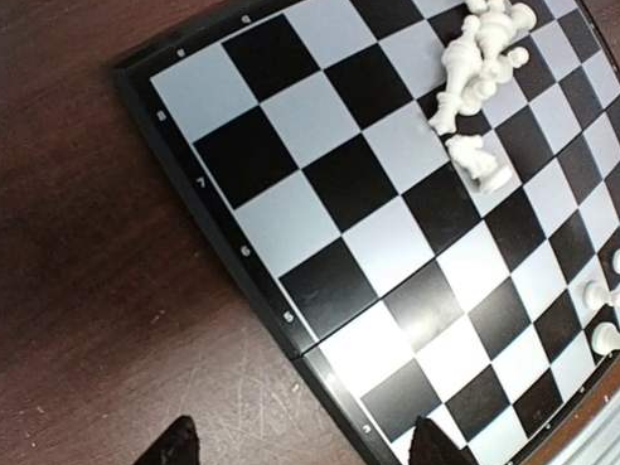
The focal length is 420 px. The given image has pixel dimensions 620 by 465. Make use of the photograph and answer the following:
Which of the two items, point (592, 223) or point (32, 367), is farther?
point (592, 223)

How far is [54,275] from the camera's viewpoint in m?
0.16

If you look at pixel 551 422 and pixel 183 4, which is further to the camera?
pixel 551 422

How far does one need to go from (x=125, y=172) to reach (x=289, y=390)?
0.12 m

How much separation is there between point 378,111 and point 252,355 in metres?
0.12

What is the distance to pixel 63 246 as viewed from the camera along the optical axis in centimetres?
16.2

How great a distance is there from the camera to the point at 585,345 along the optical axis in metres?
0.21

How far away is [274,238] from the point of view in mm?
167

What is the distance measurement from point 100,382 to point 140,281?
5.1 cm

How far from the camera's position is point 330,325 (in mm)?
173

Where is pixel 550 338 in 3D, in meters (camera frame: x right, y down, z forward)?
(0.130, 0.058, 0.201)

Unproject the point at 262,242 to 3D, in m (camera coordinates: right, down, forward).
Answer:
(-0.019, 0.004, 0.166)

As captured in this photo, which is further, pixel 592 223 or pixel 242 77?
pixel 592 223

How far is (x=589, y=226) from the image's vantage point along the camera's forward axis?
208mm

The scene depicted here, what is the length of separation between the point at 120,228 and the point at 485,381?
18.5cm

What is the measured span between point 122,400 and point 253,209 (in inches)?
4.10

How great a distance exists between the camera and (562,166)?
20.3cm

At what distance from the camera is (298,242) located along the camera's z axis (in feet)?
0.56

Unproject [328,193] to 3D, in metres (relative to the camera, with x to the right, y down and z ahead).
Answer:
(0.007, -0.016, 0.172)

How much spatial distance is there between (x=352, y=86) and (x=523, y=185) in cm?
10.0

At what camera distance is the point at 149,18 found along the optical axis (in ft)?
0.56
